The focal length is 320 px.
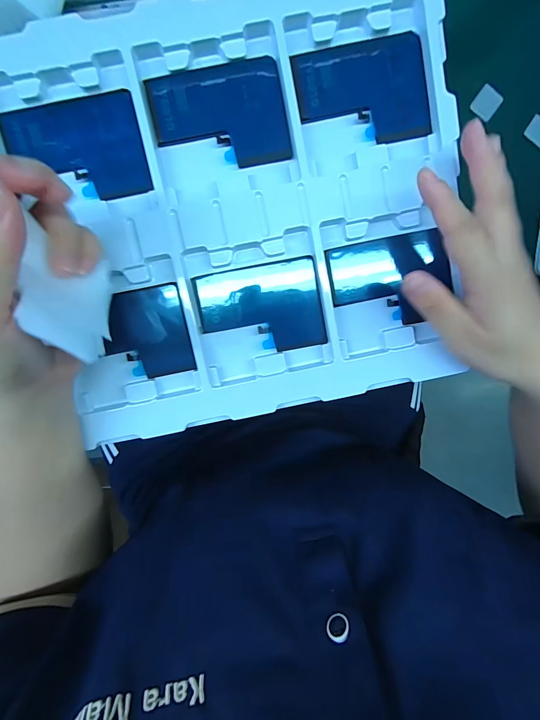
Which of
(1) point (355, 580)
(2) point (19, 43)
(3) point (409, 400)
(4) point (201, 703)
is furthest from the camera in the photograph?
(3) point (409, 400)

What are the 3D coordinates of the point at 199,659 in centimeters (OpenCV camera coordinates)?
(-3.4, 14.5, 15.7)

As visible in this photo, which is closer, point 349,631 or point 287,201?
point 349,631

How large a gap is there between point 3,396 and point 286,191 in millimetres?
216

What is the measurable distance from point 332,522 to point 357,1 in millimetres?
341

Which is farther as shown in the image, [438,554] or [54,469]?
[54,469]

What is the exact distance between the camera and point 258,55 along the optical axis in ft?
0.72

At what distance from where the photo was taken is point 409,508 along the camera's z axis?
0.22 meters

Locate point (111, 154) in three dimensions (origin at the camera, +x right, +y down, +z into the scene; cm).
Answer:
(-10.8, -14.0, 22.1)

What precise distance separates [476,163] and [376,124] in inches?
3.02

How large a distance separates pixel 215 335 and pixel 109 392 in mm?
92

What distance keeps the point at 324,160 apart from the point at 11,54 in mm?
211

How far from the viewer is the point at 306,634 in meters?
0.16

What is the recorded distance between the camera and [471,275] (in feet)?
0.66

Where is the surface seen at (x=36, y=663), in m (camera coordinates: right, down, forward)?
(-0.122, 0.159, 0.169)

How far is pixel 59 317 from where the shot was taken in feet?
0.53

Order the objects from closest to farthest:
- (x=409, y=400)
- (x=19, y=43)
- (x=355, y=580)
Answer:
1. (x=355, y=580)
2. (x=19, y=43)
3. (x=409, y=400)

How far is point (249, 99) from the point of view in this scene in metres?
0.22

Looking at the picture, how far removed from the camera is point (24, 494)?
0.23 m

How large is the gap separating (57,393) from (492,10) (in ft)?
1.52

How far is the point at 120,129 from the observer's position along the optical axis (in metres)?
0.22

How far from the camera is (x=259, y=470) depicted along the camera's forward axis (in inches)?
10.38

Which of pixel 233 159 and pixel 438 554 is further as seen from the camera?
pixel 233 159
